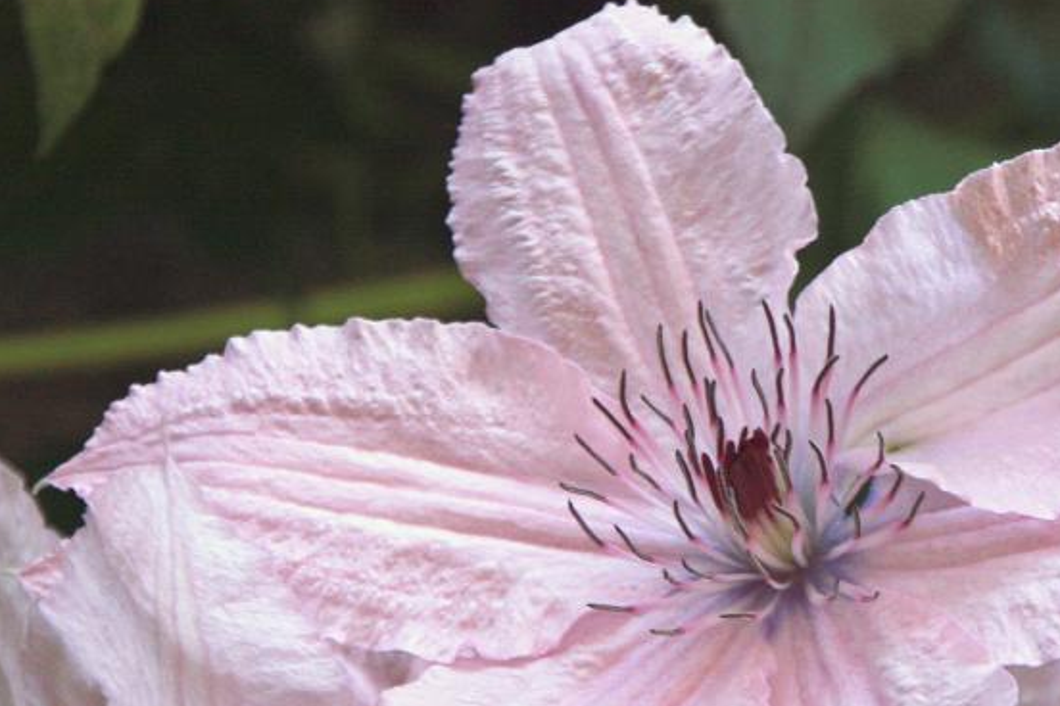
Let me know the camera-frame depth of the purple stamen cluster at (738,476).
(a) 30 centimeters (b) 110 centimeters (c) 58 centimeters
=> a
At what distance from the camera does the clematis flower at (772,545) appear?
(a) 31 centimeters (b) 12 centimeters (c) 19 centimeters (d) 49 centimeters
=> a
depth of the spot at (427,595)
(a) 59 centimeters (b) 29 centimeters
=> b
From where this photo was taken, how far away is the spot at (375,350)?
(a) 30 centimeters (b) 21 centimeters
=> a
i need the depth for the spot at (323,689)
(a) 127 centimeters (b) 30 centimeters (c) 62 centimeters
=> b
